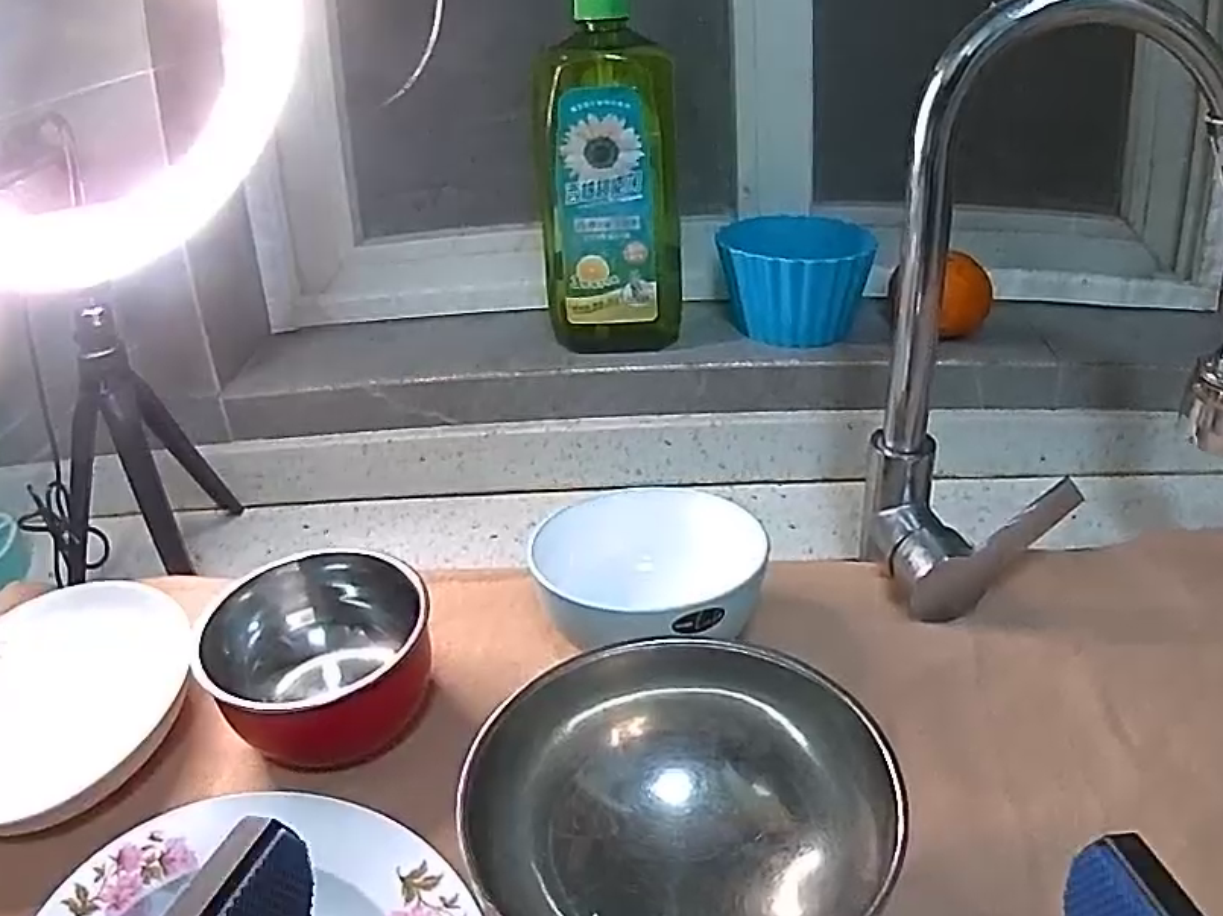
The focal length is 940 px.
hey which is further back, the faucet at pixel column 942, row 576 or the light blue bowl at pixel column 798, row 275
the light blue bowl
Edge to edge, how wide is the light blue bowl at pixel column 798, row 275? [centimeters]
9.2 cm
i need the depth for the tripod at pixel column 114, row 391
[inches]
18.7 in
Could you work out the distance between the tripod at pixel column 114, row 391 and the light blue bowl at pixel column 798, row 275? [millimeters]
431 mm
